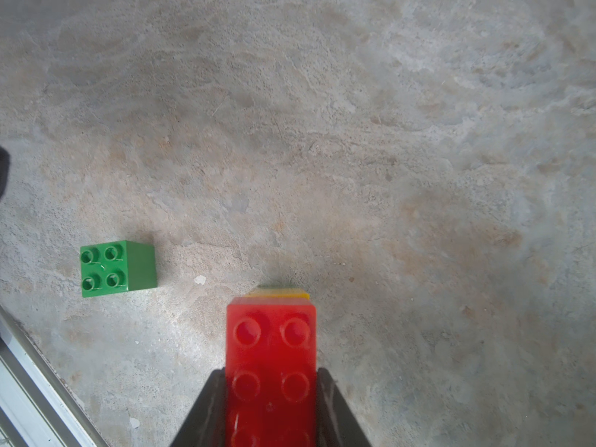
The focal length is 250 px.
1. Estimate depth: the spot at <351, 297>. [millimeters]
Along the camera's viewing axis, the spot at <351, 297> is 197 mm out.
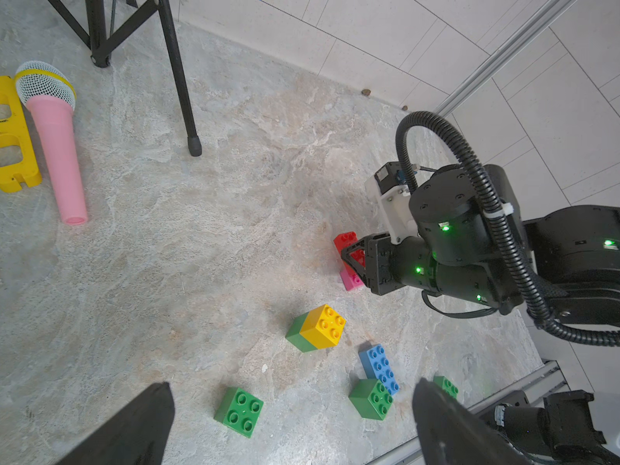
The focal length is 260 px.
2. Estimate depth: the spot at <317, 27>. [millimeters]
Along the camera's viewing axis, the spot at <317, 27> is 578 mm out.
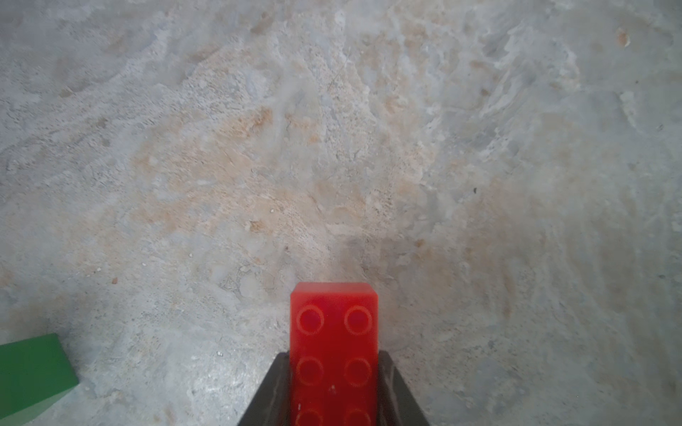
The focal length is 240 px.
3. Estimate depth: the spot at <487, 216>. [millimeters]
Along the camera's viewing axis, the spot at <487, 216> is 134 mm out.
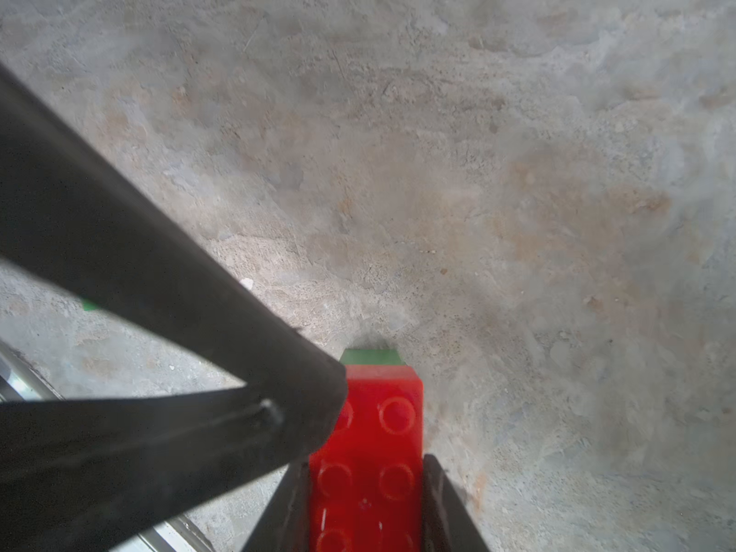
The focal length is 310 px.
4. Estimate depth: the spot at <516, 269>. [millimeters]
Along the camera's viewing axis, the spot at <516, 269> is 183 mm out.
